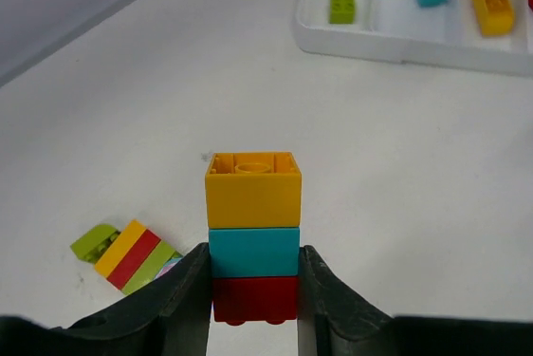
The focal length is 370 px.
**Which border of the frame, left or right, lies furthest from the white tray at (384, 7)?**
left

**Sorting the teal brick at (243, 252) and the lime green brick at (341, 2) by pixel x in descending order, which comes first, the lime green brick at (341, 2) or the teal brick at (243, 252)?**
the lime green brick

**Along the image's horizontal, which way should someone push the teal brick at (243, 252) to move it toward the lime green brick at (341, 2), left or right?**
right

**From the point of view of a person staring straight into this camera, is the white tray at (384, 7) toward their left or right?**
left

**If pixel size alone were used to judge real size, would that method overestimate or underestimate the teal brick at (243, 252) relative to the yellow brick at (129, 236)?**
overestimate

